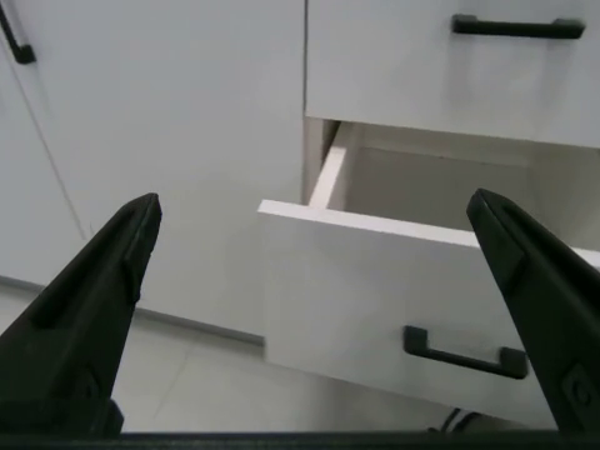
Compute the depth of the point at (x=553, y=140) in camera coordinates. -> 40.1 cm
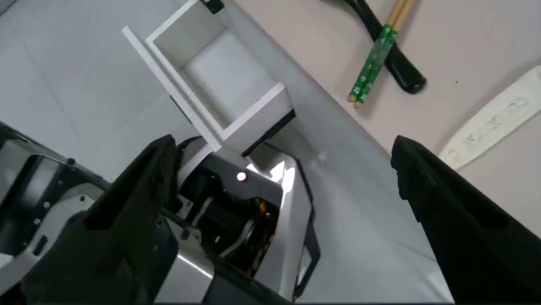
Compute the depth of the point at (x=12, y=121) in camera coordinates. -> 137.4 cm
